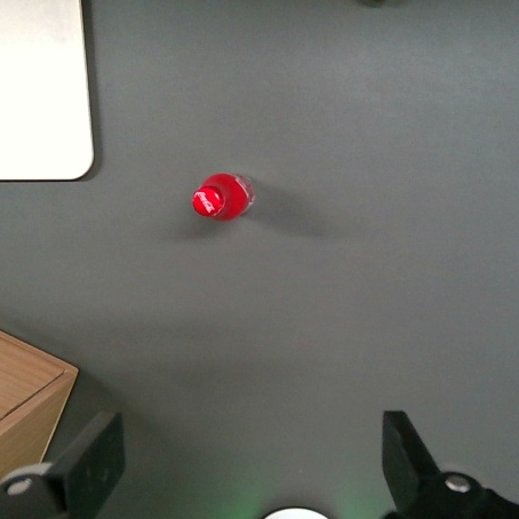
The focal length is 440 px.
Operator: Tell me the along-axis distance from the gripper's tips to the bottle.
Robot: 28.2 cm.
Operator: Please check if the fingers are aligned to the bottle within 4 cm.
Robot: No.
